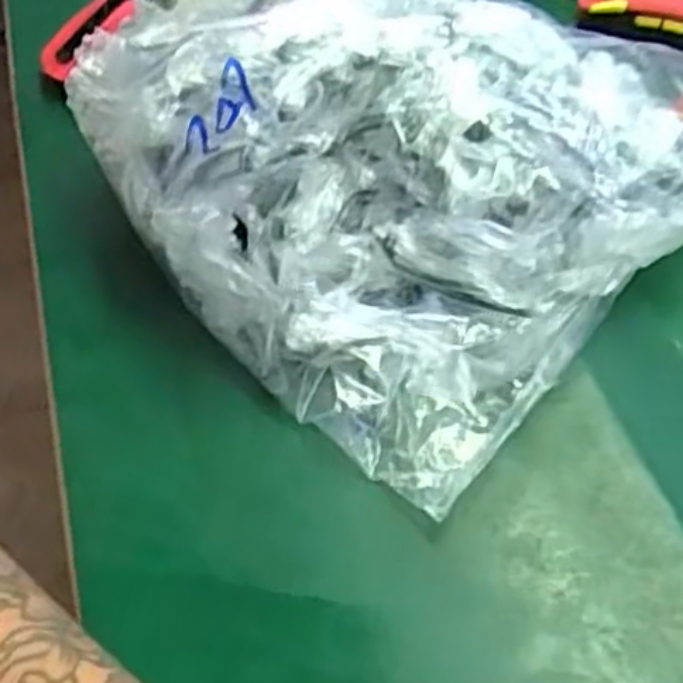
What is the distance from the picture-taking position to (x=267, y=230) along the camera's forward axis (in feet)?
1.406

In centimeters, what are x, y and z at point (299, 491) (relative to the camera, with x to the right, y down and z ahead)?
(-1.8, 6.6, 40.9)

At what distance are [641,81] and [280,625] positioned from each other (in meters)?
0.316

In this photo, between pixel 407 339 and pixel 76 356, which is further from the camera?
pixel 76 356

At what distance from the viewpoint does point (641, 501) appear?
396 mm

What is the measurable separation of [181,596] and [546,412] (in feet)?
0.587

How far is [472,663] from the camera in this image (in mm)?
363

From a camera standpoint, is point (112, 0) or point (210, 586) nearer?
point (210, 586)

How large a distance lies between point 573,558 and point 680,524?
2.04 inches

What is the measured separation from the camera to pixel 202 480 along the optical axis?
41.7 cm

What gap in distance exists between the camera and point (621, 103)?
17.92 inches

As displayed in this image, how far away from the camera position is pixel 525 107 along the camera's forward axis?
421mm

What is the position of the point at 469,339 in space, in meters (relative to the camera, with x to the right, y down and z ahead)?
(0.059, -0.001, 0.424)

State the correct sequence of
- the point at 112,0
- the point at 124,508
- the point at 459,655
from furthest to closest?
the point at 112,0, the point at 124,508, the point at 459,655

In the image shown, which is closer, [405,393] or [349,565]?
[349,565]

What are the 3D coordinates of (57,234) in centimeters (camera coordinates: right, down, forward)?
(-16.8, -6.3, 54.1)

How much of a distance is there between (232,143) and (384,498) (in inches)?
6.81

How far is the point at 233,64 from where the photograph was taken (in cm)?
42.5

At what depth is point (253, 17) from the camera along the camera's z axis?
0.430m

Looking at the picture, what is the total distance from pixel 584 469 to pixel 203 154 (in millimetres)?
224

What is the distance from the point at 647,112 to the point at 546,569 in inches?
9.20

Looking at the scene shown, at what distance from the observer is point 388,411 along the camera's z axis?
1.379 ft

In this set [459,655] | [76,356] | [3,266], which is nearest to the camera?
[459,655]
